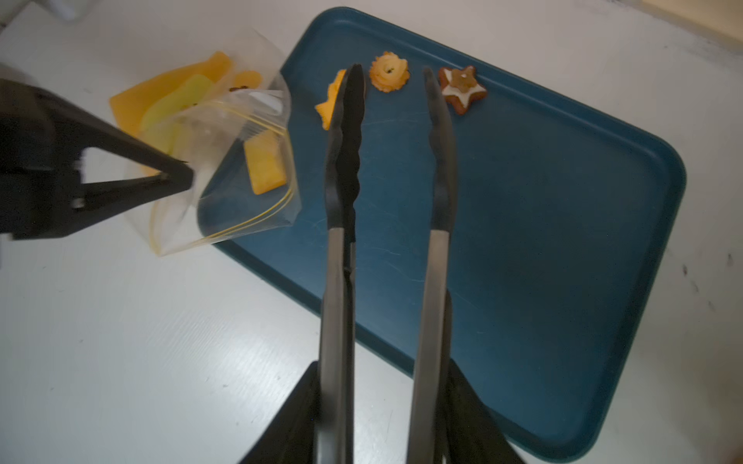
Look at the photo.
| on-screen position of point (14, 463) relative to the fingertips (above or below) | Below. |
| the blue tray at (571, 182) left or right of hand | Right. |
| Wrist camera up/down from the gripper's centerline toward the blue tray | Up. |
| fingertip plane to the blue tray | 6.5 in. |
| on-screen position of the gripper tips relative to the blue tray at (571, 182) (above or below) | Below. |
